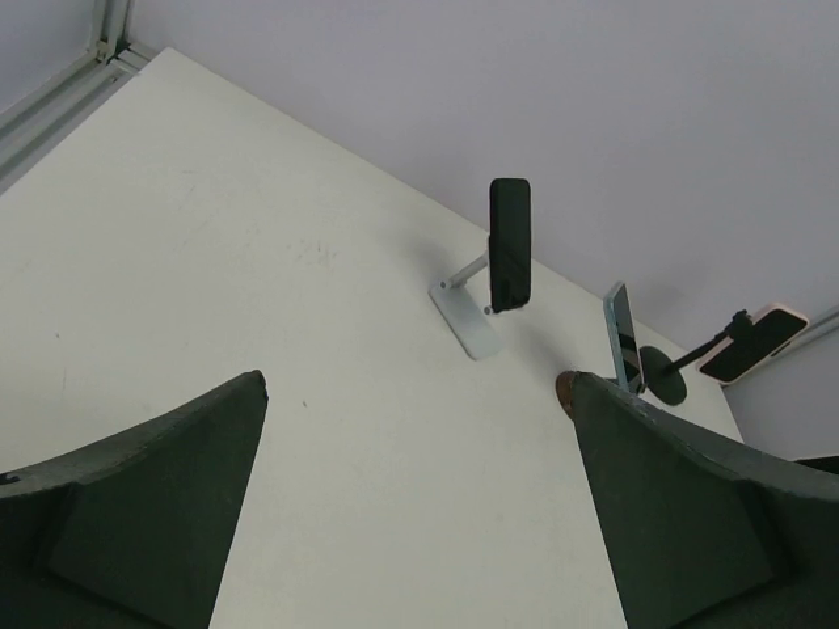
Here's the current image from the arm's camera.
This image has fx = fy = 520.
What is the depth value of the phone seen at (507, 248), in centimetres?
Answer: 58.3 centimetres
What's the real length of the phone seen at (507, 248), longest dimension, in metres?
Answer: 0.148 metres
